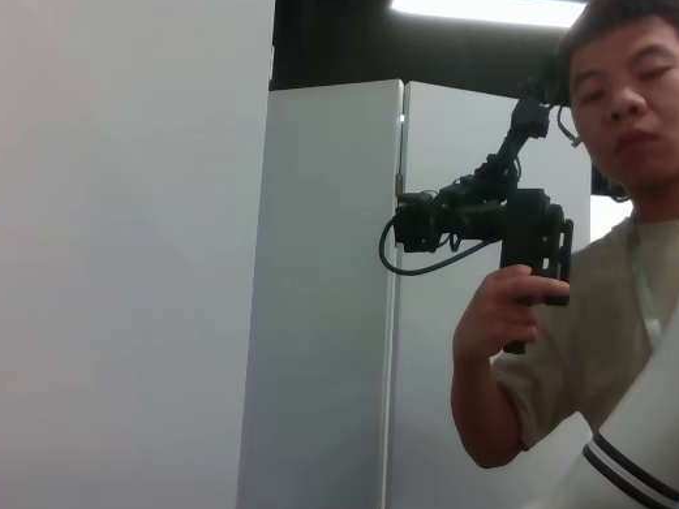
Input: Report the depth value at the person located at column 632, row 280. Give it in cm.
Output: approximately 94.2 cm
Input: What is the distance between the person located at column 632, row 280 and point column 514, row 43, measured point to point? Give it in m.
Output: approximately 3.885 m
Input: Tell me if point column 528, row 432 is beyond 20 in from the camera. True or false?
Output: true
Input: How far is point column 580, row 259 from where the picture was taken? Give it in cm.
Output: approximately 101.9 cm
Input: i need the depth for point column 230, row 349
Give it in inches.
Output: approximately 34.0 in
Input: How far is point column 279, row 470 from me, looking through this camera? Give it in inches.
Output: approximately 54.7 in
